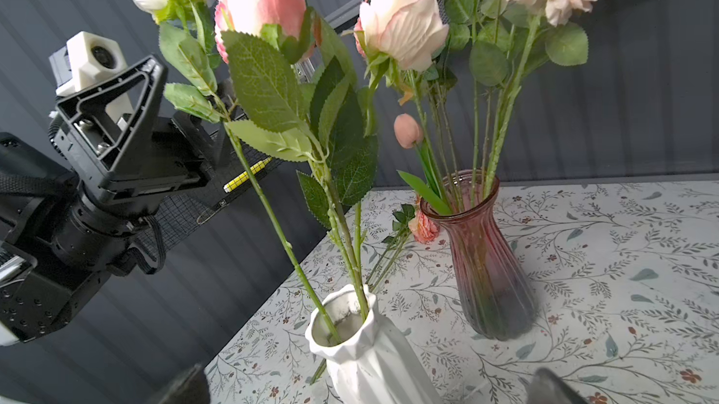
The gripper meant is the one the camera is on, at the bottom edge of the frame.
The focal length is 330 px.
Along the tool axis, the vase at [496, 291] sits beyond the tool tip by 264 mm.
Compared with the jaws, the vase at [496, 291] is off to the right.
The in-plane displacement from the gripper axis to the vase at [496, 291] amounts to 170 mm right and 201 mm down.
